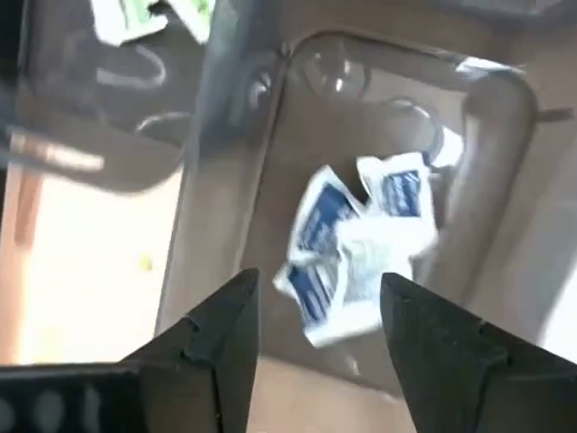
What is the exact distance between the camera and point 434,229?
0.195 meters

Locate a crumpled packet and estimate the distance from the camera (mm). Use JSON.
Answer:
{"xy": [351, 245], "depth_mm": 191}

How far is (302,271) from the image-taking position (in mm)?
198

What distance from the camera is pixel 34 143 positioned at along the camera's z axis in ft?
0.699

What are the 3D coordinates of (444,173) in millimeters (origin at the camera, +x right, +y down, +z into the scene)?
(76, -21, 190)

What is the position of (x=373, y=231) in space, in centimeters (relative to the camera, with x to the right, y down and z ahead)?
(4.2, 0.7, 19.1)

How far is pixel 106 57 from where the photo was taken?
0.658 ft

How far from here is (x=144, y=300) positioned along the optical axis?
0.227 meters

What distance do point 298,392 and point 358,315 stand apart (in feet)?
0.201

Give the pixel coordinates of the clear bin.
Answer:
[262,108]

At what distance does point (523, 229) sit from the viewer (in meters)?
0.188

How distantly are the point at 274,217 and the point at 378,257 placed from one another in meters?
0.057

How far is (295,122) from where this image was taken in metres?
0.195

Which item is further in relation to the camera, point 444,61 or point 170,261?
point 170,261

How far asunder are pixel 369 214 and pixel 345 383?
100 millimetres

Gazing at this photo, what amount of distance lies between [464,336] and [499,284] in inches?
5.80

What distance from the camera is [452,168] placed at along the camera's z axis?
7.43 inches

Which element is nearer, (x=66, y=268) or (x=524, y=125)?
(x=524, y=125)

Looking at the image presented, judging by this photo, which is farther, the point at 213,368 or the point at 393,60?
the point at 393,60
